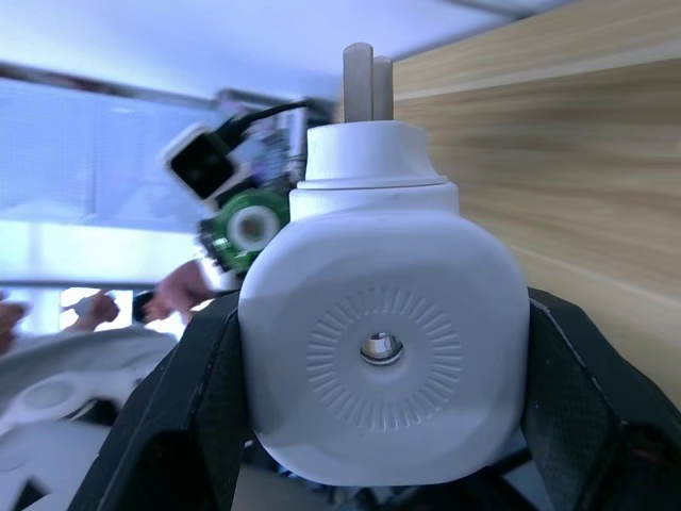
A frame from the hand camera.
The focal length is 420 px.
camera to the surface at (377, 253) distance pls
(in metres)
It's 0.074 m away.
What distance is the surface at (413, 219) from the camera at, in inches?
It's 3.0 in away.
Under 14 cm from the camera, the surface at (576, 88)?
no
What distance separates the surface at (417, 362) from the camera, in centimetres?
8.0 cm or so.
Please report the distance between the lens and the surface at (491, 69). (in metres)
About 0.383 m.
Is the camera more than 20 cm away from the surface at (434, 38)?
yes
